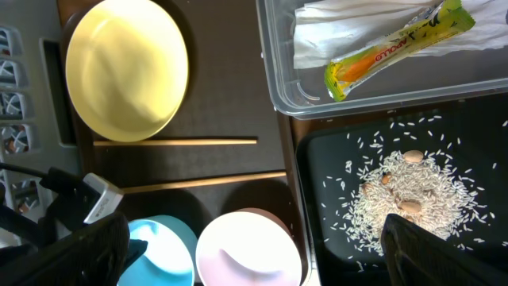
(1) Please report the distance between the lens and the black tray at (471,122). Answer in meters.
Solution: 0.26 metres
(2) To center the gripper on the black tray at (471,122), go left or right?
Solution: Right
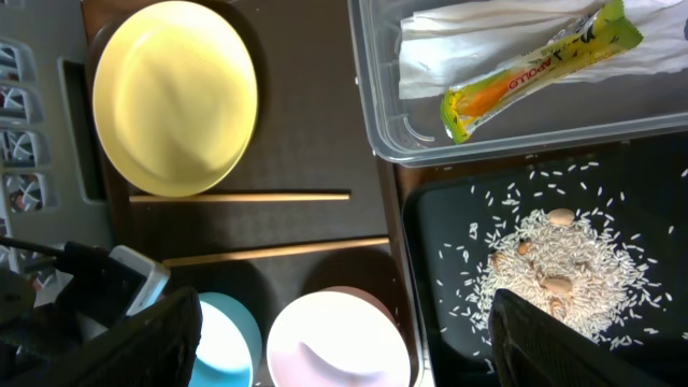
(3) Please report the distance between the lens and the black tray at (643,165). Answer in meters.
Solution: 0.26 metres
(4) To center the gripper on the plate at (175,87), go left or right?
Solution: Left
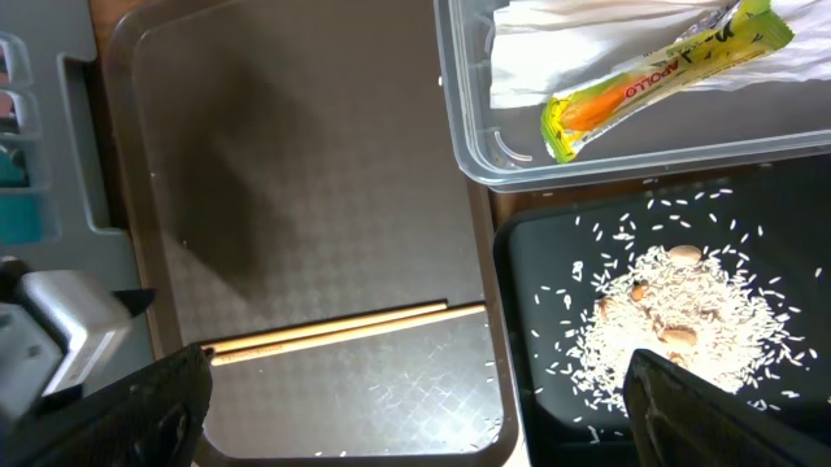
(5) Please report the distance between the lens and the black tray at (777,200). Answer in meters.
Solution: 0.25 metres
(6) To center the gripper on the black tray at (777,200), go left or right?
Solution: Right
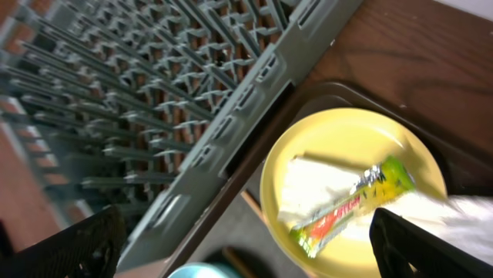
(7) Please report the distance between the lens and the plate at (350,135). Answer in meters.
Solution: 0.30 metres
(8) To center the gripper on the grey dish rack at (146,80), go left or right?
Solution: Left
